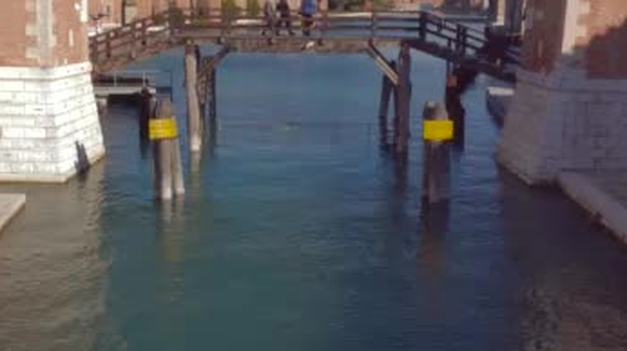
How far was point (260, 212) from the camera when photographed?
638 inches

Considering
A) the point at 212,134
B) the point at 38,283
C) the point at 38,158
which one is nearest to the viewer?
the point at 38,283

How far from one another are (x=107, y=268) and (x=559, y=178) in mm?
10078

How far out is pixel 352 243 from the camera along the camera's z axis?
46.6ft

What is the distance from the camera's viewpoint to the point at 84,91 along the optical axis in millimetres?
19253

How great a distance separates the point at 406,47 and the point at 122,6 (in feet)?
147

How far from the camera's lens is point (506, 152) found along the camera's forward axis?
20423 mm

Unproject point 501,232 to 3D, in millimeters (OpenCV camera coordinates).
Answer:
(3497, 1057, 14873)

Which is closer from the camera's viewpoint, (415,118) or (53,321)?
(53,321)

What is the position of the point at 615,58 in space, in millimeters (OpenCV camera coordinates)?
(6604, -2564, 17298)

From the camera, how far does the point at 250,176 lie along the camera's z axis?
64.1ft

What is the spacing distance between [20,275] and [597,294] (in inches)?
337

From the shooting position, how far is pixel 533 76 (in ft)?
61.0

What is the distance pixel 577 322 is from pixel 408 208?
20.5 ft

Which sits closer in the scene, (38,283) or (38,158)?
(38,283)

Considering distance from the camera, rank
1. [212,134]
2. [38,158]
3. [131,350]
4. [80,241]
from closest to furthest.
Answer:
[131,350] < [80,241] < [38,158] < [212,134]

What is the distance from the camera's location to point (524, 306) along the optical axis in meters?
11.3

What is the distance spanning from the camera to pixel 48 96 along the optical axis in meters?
17.1

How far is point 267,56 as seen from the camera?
6038cm

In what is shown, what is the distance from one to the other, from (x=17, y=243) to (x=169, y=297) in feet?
11.8

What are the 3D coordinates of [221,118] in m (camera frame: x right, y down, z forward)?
(-3.38, -2.11, 29.04)

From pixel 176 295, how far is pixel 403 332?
11.1 feet

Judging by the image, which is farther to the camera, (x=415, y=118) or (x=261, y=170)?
(x=415, y=118)
